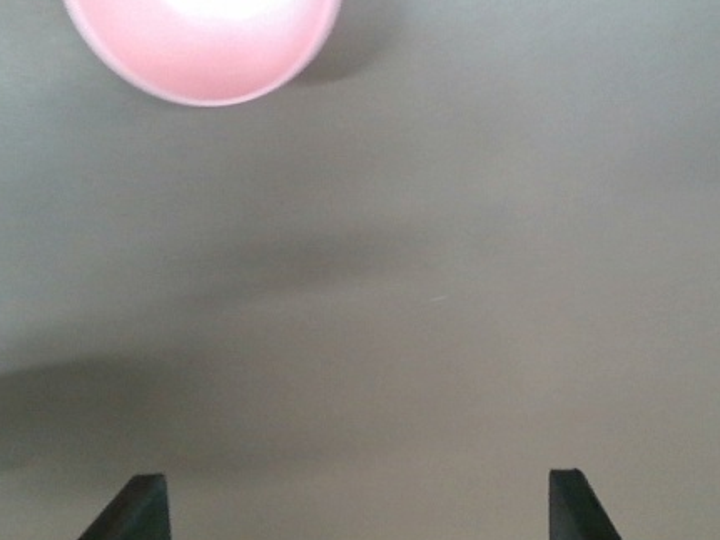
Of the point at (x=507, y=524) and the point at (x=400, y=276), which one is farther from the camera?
That's the point at (x=507, y=524).
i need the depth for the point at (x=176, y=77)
The camera is 34.8 cm from the point at (x=176, y=77).
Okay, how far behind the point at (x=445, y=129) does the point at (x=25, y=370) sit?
Roughly 9.0 cm.
